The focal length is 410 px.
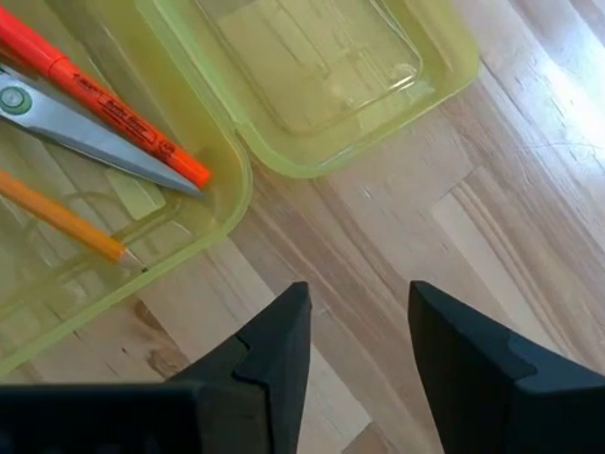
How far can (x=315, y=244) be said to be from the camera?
0.628ft

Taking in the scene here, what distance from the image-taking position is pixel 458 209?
21.1cm

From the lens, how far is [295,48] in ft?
0.680

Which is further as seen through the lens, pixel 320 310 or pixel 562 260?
pixel 562 260

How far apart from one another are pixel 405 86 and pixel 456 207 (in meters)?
0.071

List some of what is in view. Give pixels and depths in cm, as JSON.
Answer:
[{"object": "pale wooden bench", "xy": [571, 93], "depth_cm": 24.2}]

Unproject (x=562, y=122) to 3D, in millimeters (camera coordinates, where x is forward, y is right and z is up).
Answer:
(236, 157, 63)

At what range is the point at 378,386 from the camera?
0.186 m

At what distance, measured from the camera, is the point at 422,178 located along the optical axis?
8.25 inches

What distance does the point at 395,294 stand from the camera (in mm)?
196

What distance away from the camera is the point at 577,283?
0.722ft

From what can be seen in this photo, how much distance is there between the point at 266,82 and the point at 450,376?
0.165m

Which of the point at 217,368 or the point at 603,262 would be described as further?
the point at 603,262

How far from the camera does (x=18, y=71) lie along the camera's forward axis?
0.177 metres

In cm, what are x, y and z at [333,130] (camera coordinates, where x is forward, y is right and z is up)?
(20.3, 1.6, 4.8)

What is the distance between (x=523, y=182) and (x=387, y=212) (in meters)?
0.087

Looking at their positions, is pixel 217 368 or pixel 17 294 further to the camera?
pixel 17 294

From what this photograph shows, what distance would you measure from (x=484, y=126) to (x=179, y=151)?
0.163 meters
